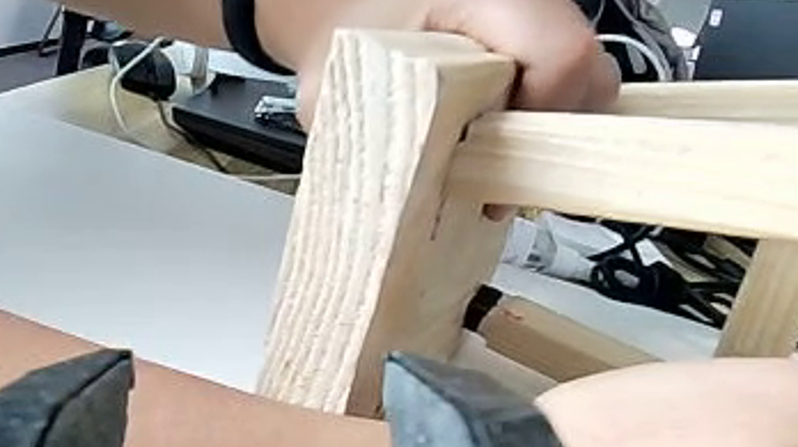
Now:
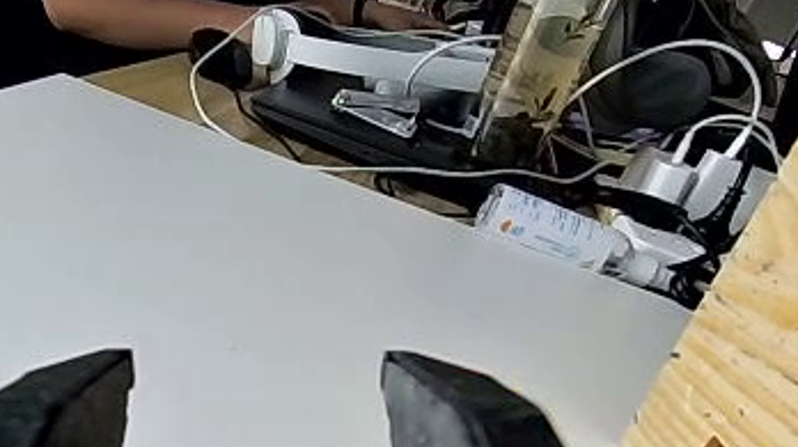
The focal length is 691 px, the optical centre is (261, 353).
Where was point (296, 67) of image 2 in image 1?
[219, 76]
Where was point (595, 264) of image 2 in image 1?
[518, 260]
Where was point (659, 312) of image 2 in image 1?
[583, 305]
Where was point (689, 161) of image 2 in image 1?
hidden
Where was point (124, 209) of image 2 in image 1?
[39, 232]
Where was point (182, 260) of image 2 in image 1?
[100, 282]
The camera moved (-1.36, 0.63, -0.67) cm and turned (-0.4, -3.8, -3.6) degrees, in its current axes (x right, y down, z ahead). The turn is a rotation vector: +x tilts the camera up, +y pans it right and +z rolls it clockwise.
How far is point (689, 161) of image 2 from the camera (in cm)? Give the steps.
In image 1: hidden, so can't triangulate
Estimated depth: about 60.6 cm
